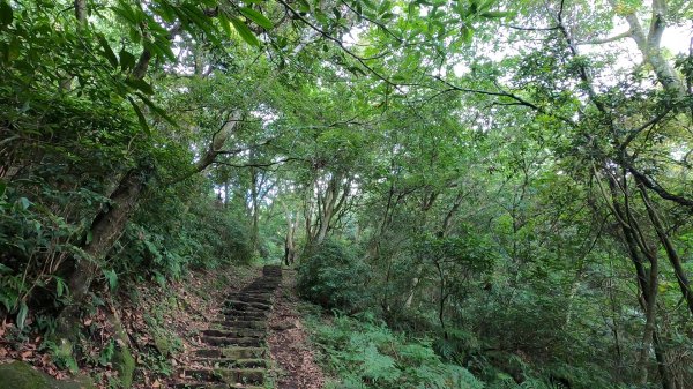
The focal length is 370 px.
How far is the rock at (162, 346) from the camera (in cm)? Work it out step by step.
Endpoints: (160, 334), (164, 355)
Physical size ≈ 29.4 cm
Size in the image = √((164 − 160)² + (355 − 334)²) = 21 px
Distance from the camera = focal length × physical size / size in the image = 370 × 29.4 / 21 = 518.0 cm
